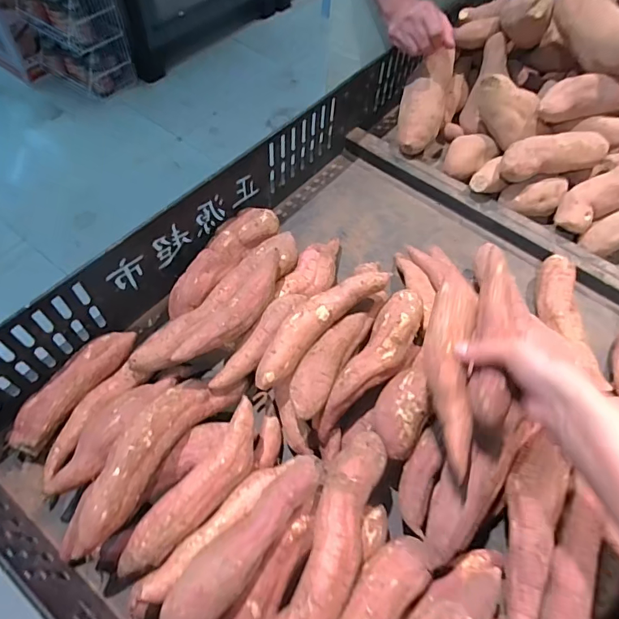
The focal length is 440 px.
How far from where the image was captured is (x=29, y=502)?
20.21 inches

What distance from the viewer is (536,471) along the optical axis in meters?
0.47

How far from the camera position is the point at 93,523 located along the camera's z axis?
16.20 inches

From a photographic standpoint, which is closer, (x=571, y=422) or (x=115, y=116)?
(x=571, y=422)

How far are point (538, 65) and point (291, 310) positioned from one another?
756 millimetres

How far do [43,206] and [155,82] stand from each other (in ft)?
2.75

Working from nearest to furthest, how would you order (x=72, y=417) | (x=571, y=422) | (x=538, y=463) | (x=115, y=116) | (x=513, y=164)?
(x=571, y=422) < (x=538, y=463) < (x=72, y=417) < (x=513, y=164) < (x=115, y=116)

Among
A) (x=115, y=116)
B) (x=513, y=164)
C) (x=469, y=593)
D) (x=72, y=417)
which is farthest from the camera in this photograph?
(x=115, y=116)

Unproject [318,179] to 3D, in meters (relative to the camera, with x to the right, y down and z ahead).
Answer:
(0.017, -0.237, 0.812)

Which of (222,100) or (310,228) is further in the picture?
(222,100)

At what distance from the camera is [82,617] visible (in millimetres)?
393

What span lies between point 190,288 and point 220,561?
343mm

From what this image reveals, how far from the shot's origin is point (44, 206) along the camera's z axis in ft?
5.83

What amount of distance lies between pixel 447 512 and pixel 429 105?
659mm

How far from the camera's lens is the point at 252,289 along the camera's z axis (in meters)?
0.56

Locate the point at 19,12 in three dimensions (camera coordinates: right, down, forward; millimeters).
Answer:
(-1205, -1233, 1846)

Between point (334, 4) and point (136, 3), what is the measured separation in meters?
1.30

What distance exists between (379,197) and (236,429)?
20.03 inches

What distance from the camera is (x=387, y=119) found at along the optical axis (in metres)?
0.92

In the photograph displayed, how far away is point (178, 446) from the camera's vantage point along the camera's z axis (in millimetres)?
509

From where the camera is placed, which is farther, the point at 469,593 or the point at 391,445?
the point at 391,445

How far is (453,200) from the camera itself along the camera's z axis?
0.78m

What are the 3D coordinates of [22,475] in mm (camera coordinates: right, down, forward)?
(-345, 199, 533)
